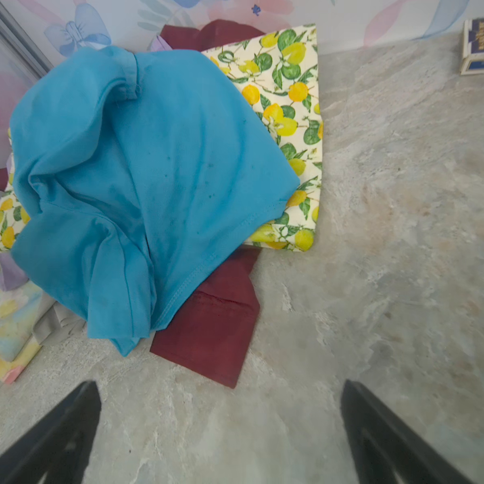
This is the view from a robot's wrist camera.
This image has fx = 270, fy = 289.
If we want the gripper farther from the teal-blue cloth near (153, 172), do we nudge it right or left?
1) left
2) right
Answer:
2) right
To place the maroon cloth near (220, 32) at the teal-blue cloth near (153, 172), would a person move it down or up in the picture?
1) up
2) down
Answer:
2) down
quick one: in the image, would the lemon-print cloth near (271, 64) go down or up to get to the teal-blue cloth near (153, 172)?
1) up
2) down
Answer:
2) down
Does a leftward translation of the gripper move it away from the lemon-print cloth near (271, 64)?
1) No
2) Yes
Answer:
2) Yes
